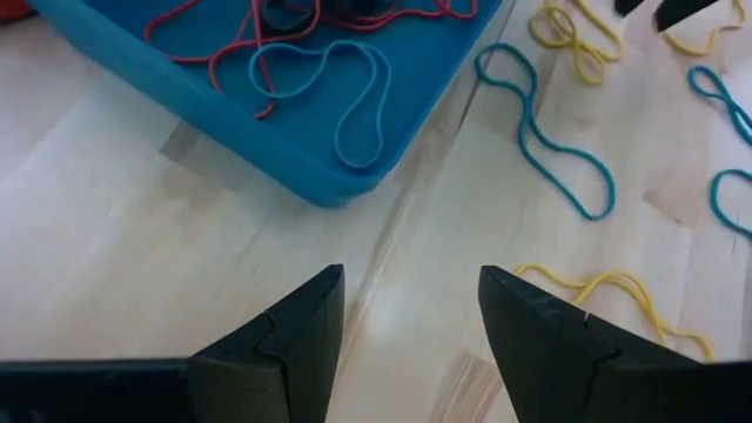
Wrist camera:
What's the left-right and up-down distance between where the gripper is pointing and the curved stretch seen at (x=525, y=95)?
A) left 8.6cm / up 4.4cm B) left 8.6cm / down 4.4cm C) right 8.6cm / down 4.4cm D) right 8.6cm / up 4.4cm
D) right 8.6cm / up 4.4cm
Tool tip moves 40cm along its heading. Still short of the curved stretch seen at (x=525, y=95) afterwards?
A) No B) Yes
A) No
